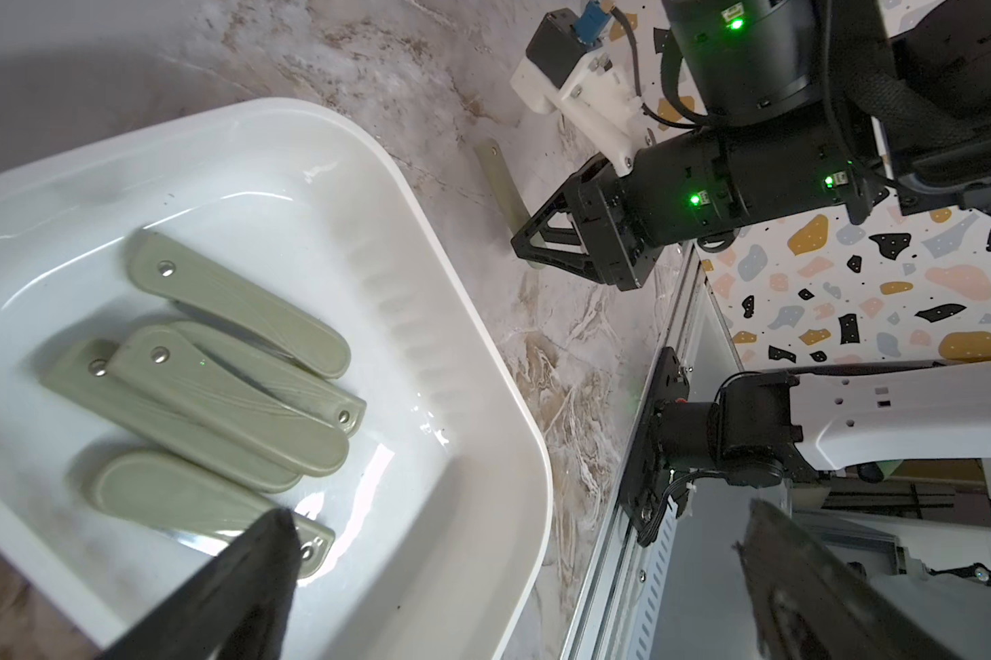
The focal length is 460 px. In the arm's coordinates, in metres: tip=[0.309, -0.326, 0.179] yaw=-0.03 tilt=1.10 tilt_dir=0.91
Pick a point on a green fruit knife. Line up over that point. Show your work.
Green fruit knife: at (503, 191)
Where the gripper would land: (244, 487)
Error right in the picture: about 0.159 m
Error up in the picture: about 0.194 m
Picture right, in the arm's axes = (cos(yaw), sin(yaw)) = (cos(-0.03), sin(-0.03)) = (1.000, -0.030)
Picture up, in the arm's axes = (-sin(yaw), cos(yaw)) = (0.030, 1.000)
Move = error right * picture right + error up * picture up = 0.159 * (1.000, -0.030) + 0.194 * (0.030, 1.000) = (0.165, 0.189) m
New position = tip + move = (0.309, -0.326) + (0.165, 0.189) = (0.474, -0.137) m
Distance to move = sqrt(0.165^2 + 0.189^2) = 0.251 m
Already lined up (within 0.02 m)? 0.251 >= 0.02, so no
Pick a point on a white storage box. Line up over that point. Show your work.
White storage box: at (496, 411)
Where the gripper would land: (244, 487)
Error right in the picture: about 0.109 m
Error up in the picture: about 0.030 m
Picture right, in the arm's axes = (cos(yaw), sin(yaw)) = (cos(-0.03), sin(-0.03)) = (1.000, -0.030)
Picture up, in the arm's axes = (-sin(yaw), cos(yaw)) = (0.030, 1.000)
Move = error right * picture right + error up * picture up = 0.109 * (1.000, -0.030) + 0.030 * (0.030, 1.000) = (0.110, 0.027) m
New position = tip + move = (0.309, -0.326) + (0.110, 0.027) = (0.419, -0.299) m
Distance to move = sqrt(0.110^2 + 0.027^2) = 0.113 m
Already lined up (within 0.02 m)? 0.113 >= 0.02, so no
